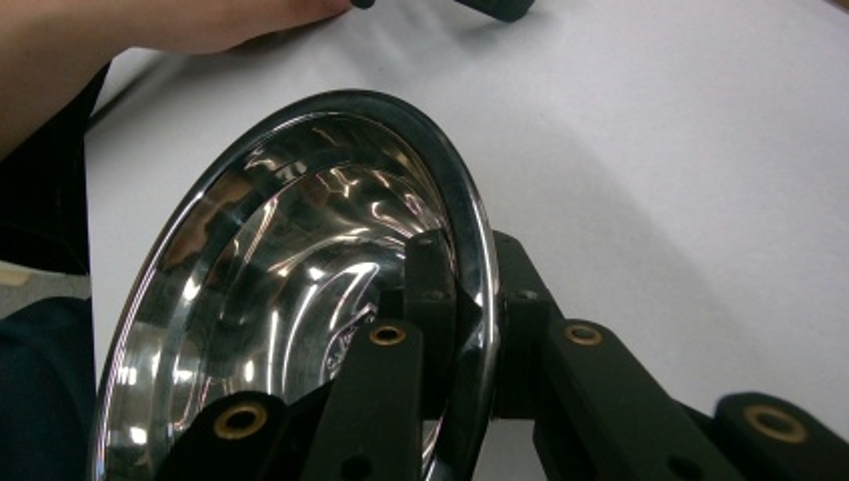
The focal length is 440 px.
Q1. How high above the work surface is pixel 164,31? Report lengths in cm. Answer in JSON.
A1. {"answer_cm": 4.3}

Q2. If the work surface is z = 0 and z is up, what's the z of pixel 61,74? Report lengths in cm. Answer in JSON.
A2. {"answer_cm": 4.5}

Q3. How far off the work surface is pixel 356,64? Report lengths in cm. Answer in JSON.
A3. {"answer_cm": 0.0}

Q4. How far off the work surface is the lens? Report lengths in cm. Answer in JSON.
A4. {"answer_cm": 13.6}

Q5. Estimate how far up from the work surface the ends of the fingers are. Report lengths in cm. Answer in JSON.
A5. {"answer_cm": 3.5}

